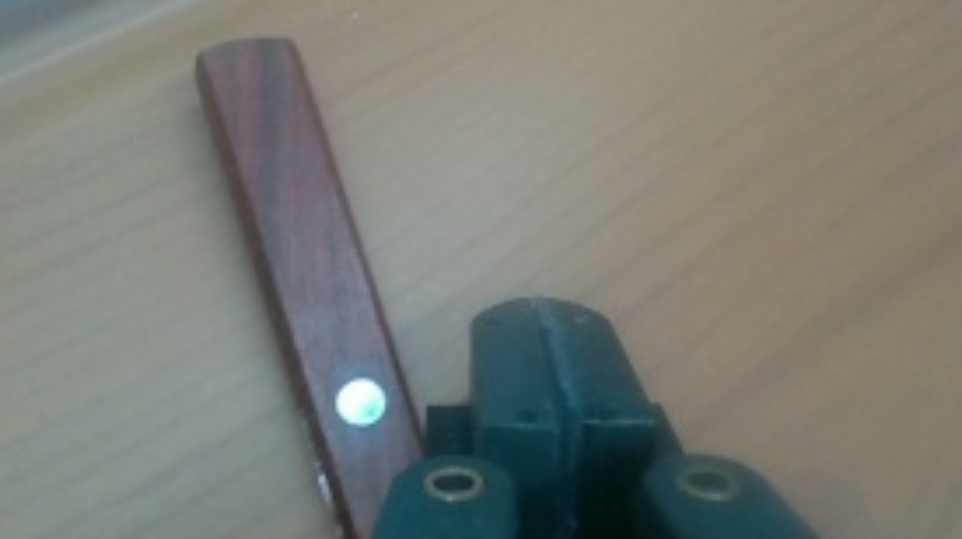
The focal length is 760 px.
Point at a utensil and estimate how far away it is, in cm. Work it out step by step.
Position in the image: (309, 264)
Edge pixels: (270, 305), (370, 273)
Size in the image = sqrt((370 - 270)**2 + (305 - 273)**2) = 105 px
Actual size ~ 1.3 cm
Distance = focal length * actual size / size in the image = 760 * 1.3 / 105 = 9.4 cm
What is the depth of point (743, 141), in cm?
15.0
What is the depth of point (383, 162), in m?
0.130
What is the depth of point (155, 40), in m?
0.127
